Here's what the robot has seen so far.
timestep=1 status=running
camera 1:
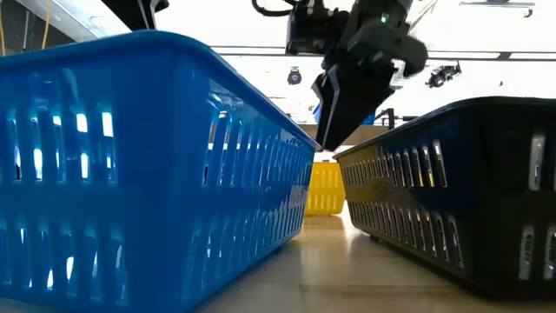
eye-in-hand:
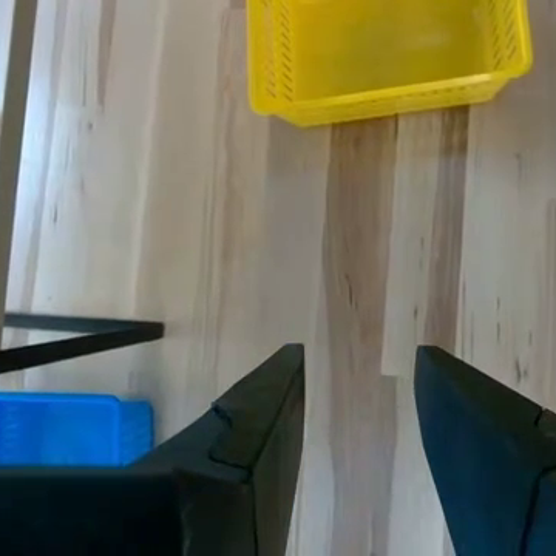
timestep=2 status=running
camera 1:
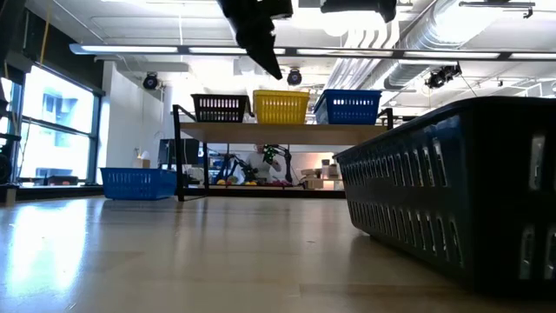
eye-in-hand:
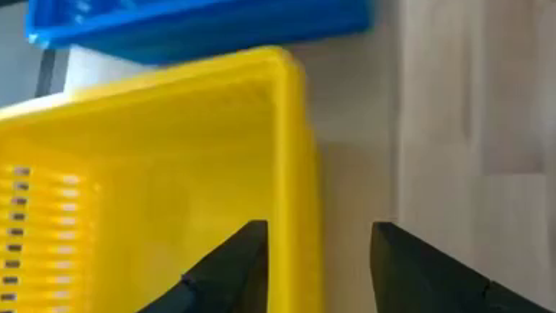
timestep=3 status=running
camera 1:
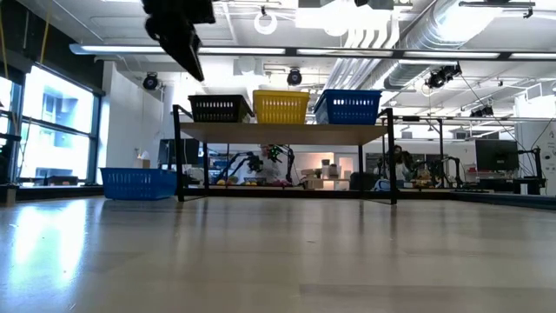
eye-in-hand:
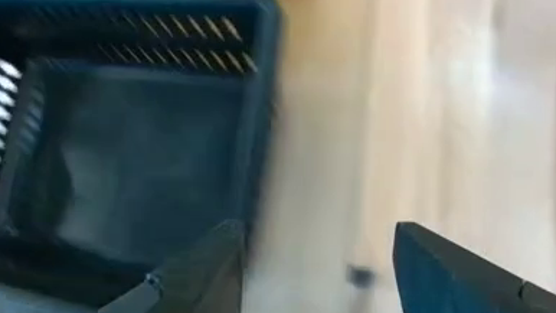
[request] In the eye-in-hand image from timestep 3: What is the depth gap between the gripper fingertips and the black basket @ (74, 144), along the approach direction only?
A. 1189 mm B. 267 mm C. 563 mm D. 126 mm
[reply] D
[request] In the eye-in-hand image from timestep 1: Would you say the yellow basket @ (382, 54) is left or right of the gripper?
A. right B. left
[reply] A
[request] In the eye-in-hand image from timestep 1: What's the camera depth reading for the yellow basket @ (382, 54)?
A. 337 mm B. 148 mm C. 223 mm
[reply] A
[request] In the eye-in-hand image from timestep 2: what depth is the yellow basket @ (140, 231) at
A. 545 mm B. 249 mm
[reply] B
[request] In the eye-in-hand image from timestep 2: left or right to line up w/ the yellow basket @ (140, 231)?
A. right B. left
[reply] B
